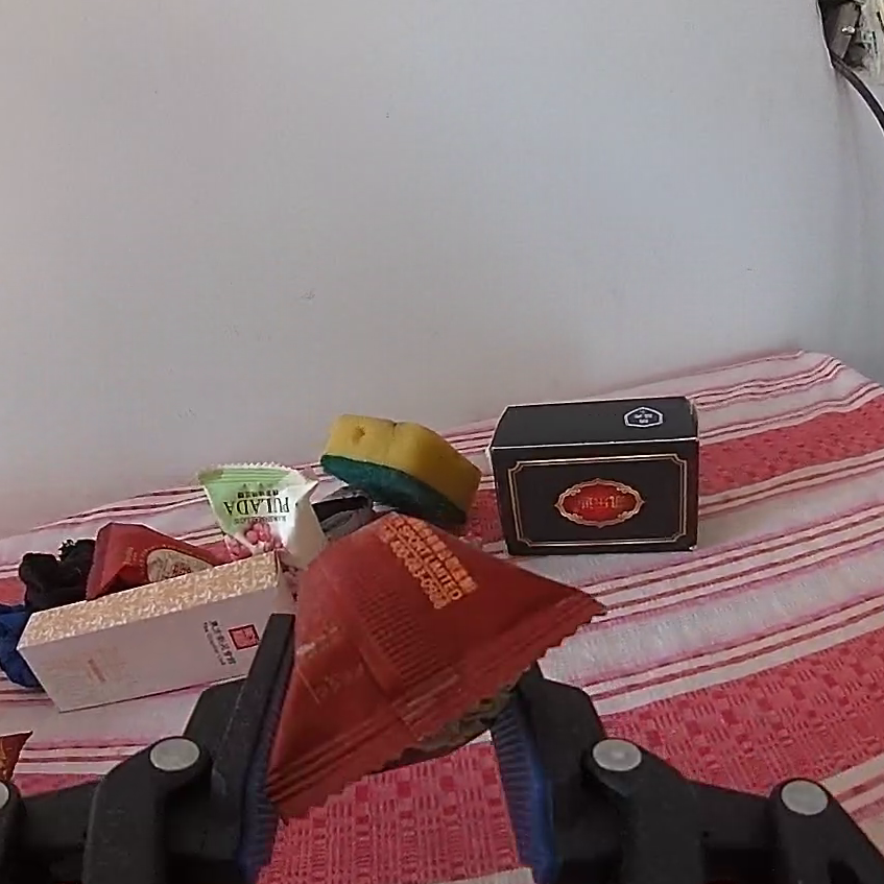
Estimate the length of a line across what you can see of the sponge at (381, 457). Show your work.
Physical size ≈ 7.8 cm
Edges: (328, 439), (474, 491)
Apparent size = √((474 - 328)² + (491 - 439)²) = 155 px
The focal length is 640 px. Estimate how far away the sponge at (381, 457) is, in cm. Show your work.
Depth = focal length × physical size / apparent size = 640 × 7.8 / 155 = 32.2 cm
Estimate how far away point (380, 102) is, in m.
0.352
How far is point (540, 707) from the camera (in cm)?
8.8
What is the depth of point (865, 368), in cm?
46.9
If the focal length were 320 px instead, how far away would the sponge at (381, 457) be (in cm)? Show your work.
Depth = focal length × physical size / apparent size = 320 × 7.8 / 155 = 16.1 cm
